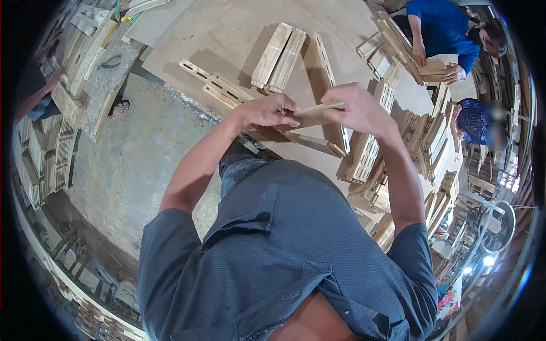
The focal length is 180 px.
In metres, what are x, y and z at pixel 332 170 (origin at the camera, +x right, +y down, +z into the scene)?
(0.202, 0.017, 0.633)

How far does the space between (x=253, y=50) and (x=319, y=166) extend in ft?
1.46

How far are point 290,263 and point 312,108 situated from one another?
0.29 m

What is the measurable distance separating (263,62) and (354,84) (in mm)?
302

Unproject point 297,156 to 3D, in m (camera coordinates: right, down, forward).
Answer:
(0.063, -0.031, 0.576)

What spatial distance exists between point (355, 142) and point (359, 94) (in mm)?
411

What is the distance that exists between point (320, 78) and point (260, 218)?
1.633 ft

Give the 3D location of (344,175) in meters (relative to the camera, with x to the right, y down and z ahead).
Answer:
(0.258, 0.036, 0.645)

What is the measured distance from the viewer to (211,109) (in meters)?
0.47

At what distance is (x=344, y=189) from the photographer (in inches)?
25.88

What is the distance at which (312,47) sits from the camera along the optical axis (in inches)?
19.31

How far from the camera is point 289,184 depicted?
0.30 m

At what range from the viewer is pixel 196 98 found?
455 mm

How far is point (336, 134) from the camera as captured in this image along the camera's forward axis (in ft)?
1.96

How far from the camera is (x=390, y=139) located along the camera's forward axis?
25.2 centimetres

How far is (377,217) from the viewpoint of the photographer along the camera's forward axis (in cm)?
78.0

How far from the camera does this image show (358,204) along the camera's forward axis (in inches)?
27.87
